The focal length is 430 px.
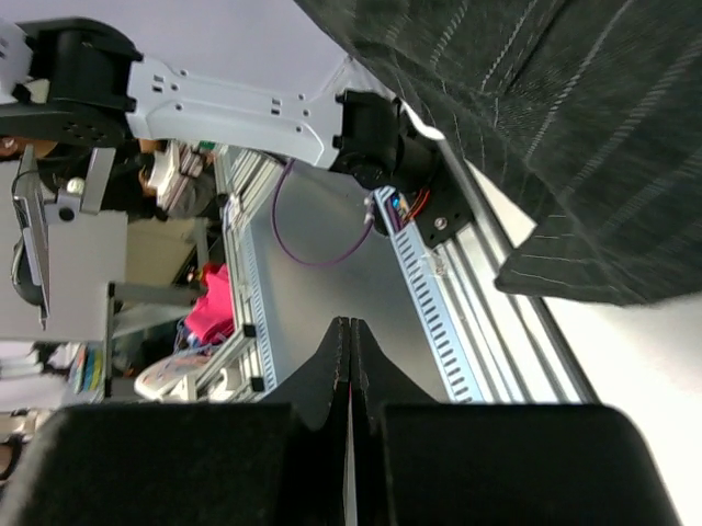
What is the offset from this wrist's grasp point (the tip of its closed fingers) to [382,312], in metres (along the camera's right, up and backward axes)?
(0.037, -0.040, -0.418)

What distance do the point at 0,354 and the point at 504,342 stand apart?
2.703 meters

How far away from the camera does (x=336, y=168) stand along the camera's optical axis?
1.511 feet

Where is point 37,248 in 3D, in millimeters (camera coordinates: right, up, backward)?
(-431, 27, -576)

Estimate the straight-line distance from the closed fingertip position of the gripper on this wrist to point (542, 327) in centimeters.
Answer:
30.7

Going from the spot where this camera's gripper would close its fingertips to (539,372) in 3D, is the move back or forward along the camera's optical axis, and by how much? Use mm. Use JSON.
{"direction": "forward", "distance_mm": 245}

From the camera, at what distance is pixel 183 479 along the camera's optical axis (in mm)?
30

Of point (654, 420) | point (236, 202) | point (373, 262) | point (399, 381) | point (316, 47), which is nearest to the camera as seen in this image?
point (399, 381)

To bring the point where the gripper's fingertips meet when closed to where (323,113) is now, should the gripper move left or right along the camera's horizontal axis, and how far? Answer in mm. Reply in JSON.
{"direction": "left", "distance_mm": 30}

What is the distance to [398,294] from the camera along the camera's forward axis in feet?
1.802

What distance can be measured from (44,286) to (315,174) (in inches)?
17.26

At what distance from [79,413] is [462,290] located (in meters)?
0.461

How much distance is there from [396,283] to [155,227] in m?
2.878

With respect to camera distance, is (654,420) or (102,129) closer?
(654,420)

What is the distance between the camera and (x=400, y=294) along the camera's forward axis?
21.48 inches

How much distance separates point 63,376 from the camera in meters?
2.356

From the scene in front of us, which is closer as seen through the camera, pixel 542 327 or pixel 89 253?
pixel 542 327

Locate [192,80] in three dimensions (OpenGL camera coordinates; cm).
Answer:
(-14.9, 17.1, -38.9)

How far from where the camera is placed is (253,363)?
0.814 meters

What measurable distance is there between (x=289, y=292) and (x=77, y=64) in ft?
1.538

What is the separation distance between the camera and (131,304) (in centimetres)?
217.8

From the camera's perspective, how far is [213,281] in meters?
1.552

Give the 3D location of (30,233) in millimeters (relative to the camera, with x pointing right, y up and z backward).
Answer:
(-436, 45, -569)

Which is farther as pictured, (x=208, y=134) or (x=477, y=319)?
(x=477, y=319)

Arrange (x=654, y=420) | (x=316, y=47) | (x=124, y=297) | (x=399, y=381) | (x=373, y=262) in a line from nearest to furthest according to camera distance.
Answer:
(x=399, y=381)
(x=654, y=420)
(x=373, y=262)
(x=316, y=47)
(x=124, y=297)

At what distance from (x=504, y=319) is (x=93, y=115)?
41.7cm

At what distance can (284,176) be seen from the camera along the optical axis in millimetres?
832
